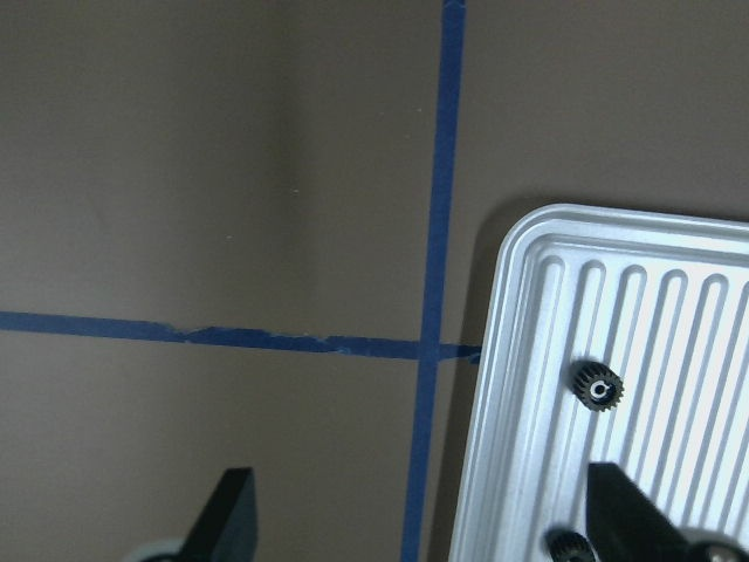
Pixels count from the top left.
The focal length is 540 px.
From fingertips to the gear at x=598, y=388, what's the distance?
~14.9 cm
